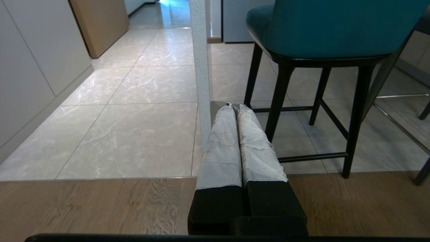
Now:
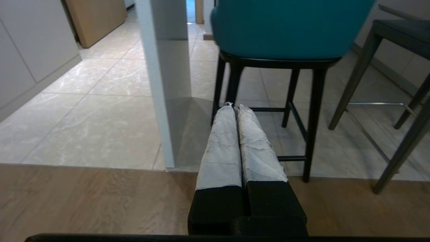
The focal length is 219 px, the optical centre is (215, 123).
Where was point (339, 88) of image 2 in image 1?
[355, 83]
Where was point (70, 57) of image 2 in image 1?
[84, 68]
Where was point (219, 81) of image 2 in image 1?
[251, 83]
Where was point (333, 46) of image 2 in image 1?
[389, 42]
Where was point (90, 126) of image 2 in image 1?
[118, 136]
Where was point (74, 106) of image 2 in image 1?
[97, 117]
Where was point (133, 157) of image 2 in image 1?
[169, 164]
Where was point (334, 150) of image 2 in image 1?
[365, 144]
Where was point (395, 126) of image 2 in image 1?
[420, 117]
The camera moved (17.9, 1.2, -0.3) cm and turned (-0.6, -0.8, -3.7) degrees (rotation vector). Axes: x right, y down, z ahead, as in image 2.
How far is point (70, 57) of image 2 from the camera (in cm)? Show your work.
Same point in image 1: (84, 68)
Lens distortion: small
Corrected for the turn = (84, 68) rotated by (0.6, 0.8, 3.7) degrees = (92, 58)
Disparity in x = 92 − 70 = 22 px
Pixels from centre = 92 − 215 = -123 px
Depth = (focal length × move right − pixels from centre × move ahead) ÷ disparity = (219 × 17.9 − (-123) × (-0.3)) ÷ 22 = (3920.1 − 36.9) ÷ 22 = 3883.2 ÷ 22 = 176.5 cm
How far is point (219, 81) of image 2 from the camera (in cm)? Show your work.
Same point in image 1: (251, 83)
Lens distortion: small
Corrected for the turn = (251, 83) rotated by (0.6, 0.8, 3.7) degrees = (257, 83)
Disparity in x = 257 − 219 = 38 px
Pixels from centre = 257 − 215 = 42 px
Depth = (focal length × move right − pixels from centre × move ahead) ÷ disparity = (219 × 17.9 − 42 × (-0.3)) ÷ 38 = (3920.1 − (-12.6)) ÷ 38 = 3932.7 ÷ 38 = 103.5 cm
